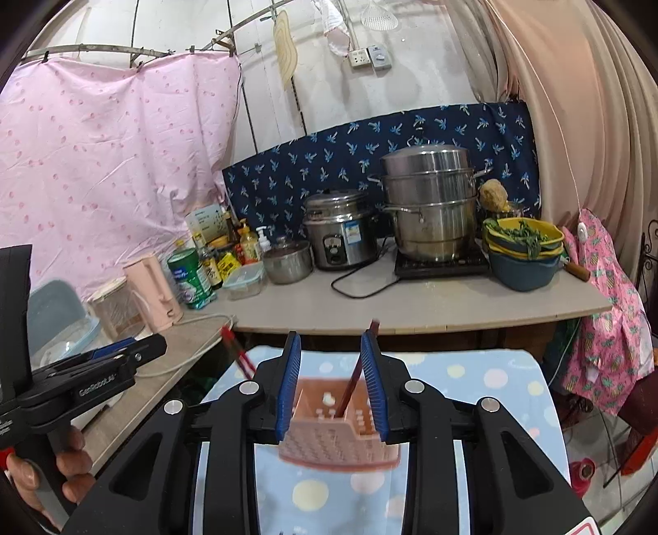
### Does the point at (x=244, y=110) appear deeper in the image than the point at (x=175, y=254)?
yes

### Does the point at (x=269, y=189) appear deeper in the image than the point at (x=314, y=344)?
yes

### Does the point at (x=259, y=274) appear deeper in the image than the point at (x=231, y=136)?
no

